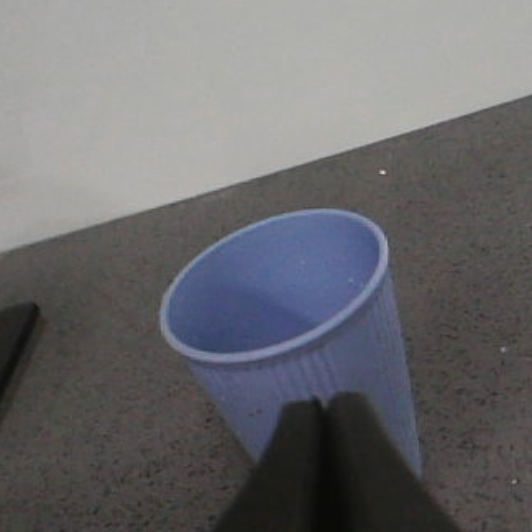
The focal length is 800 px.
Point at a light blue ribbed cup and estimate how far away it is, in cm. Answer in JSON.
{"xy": [279, 314], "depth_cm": 31.8}
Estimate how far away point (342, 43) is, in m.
0.541
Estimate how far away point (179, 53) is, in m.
0.542
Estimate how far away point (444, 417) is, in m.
0.341
